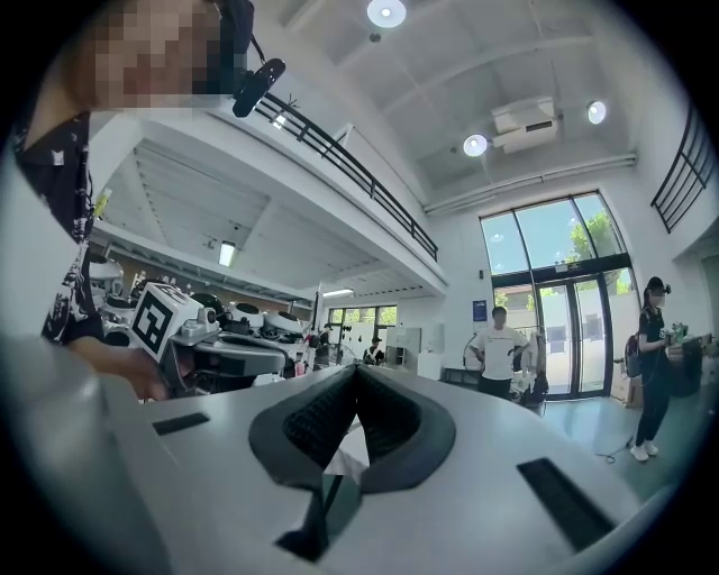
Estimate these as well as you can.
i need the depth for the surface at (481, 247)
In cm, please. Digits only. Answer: 360.4
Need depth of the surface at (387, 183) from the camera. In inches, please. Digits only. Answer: 127.7
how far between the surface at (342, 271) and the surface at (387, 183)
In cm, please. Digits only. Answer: 211.9
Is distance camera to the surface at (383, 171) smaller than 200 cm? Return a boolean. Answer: False
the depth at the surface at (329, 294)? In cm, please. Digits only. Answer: 425.6
